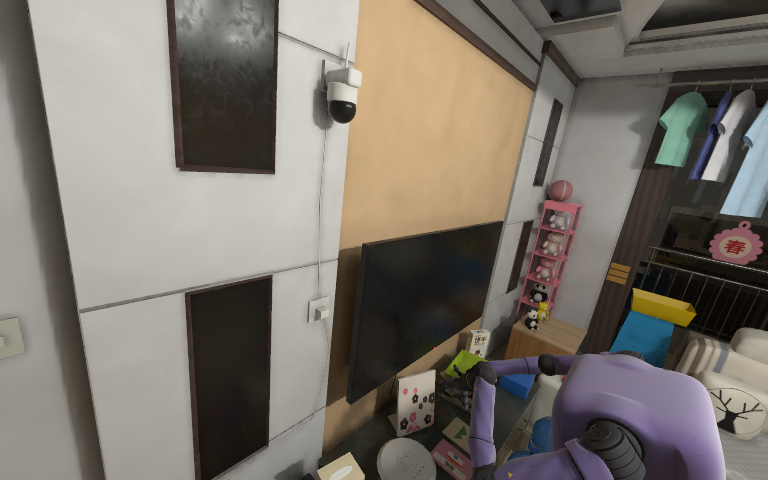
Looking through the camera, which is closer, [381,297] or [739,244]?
[381,297]

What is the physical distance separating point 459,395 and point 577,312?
6.304 ft

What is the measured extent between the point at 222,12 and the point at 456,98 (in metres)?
1.037

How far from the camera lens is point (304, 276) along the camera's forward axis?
1009mm

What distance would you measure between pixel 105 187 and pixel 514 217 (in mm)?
2356

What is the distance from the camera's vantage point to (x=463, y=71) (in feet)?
4.566

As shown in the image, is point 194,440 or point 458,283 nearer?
point 194,440

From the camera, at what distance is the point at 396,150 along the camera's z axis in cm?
120.5

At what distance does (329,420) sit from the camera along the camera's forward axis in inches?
53.31

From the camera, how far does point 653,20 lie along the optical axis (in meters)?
2.036

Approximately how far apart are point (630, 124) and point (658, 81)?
315 mm

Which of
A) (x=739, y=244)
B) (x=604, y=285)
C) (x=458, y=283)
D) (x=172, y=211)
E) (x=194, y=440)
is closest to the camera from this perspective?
(x=172, y=211)

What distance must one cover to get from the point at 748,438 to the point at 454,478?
5.965 feet

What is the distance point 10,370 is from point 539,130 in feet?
9.031

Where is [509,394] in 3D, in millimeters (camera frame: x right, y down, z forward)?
(773, 951, 1852)

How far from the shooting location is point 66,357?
0.696 metres

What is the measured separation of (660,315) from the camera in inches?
93.99

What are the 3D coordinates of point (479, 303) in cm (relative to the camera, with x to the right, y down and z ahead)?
(61.5, 40.9, 193.6)

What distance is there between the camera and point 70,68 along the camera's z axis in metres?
0.521

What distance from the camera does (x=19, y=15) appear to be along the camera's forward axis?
1.731 ft

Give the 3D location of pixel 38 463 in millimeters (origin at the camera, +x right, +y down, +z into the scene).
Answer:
(-815, 527, 710)

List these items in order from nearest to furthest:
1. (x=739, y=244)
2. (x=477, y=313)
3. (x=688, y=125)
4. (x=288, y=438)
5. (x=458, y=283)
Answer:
(x=288, y=438) < (x=458, y=283) < (x=477, y=313) < (x=688, y=125) < (x=739, y=244)

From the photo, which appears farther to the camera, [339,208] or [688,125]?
[688,125]
